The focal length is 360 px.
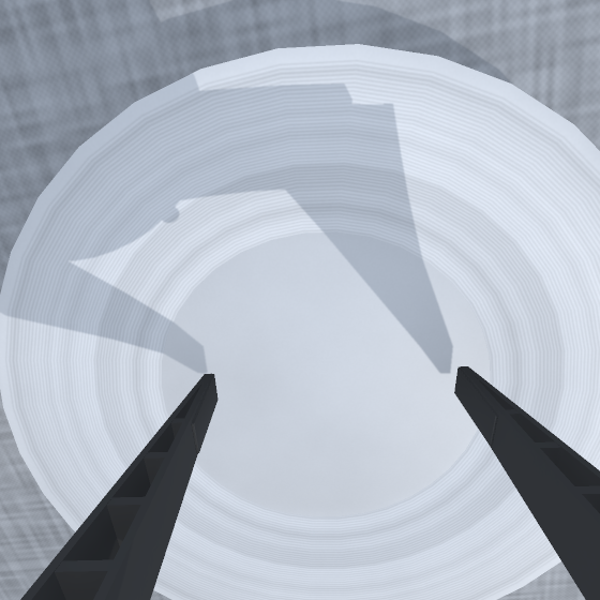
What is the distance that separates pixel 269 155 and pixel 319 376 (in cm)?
8.0

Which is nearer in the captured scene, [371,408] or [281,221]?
[281,221]

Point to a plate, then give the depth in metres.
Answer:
(314, 319), 0.128 metres

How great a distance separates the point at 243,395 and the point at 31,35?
0.440 feet

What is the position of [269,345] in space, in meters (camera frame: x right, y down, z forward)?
(-0.011, 0.017, 0.132)

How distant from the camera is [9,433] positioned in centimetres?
15.4

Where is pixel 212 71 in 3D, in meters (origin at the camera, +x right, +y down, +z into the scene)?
(-0.021, -0.056, 0.087)

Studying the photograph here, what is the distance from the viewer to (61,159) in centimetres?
11.7

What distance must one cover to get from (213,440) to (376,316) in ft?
0.277

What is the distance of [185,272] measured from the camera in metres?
0.122

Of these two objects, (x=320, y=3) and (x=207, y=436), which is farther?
(x=207, y=436)

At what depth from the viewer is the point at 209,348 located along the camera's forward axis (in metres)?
0.133

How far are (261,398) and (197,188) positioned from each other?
0.265 feet

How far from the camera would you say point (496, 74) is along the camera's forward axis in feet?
0.345

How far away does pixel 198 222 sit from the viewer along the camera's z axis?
113 millimetres

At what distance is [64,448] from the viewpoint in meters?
0.133

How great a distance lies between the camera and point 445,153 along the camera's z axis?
3.86 inches
